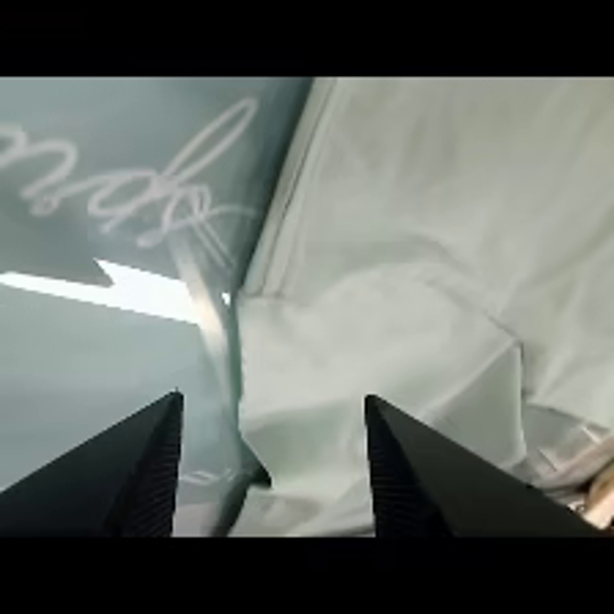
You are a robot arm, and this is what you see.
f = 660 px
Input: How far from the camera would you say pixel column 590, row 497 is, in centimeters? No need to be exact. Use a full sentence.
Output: Along the camera's viewing axis, pixel column 590, row 497 is 80 cm out.
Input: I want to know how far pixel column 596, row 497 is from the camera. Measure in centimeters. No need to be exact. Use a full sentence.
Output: The camera is separated from pixel column 596, row 497 by 80 cm.
